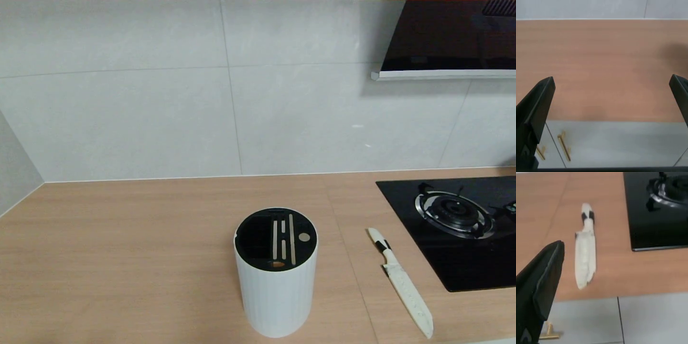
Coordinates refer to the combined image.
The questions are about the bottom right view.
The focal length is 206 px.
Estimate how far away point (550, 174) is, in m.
0.752
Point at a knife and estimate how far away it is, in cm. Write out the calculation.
Pixel: (585, 246)
Opposite edges: (575, 246), (595, 246)
Size in the image = 595 - 575 = 20 px
Actual size ~ 4.2 cm
Depth = focal length * actual size / size in the image = 206 * 4.2 / 20 = 43.3 cm
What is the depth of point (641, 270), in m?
0.416
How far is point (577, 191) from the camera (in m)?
0.653
